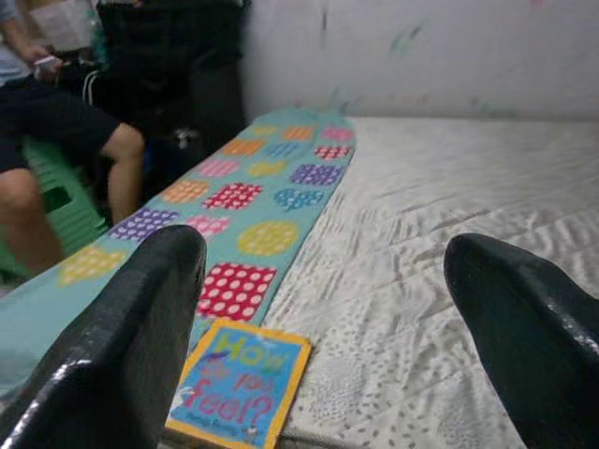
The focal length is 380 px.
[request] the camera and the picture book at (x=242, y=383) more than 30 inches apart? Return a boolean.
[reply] False
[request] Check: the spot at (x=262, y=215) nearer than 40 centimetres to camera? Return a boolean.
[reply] False
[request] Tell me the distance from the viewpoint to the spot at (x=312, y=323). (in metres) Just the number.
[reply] 0.619
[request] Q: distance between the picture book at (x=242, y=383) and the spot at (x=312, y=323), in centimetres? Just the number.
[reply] 15.3
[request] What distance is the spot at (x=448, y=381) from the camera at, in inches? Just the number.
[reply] 19.9
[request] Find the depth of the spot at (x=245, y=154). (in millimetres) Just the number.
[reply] 1283
